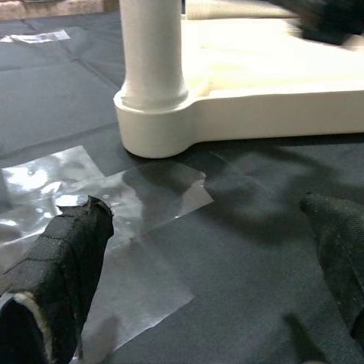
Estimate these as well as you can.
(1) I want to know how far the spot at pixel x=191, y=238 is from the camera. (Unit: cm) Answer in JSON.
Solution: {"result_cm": 15.4}
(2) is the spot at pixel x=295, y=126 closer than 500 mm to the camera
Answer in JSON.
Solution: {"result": true}
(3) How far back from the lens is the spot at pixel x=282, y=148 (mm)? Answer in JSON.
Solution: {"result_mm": 219}
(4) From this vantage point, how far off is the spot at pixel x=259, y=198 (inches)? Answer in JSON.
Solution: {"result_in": 7.0}
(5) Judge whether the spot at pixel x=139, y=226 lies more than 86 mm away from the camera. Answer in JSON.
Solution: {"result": true}
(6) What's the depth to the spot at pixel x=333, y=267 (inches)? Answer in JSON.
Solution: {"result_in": 3.3}
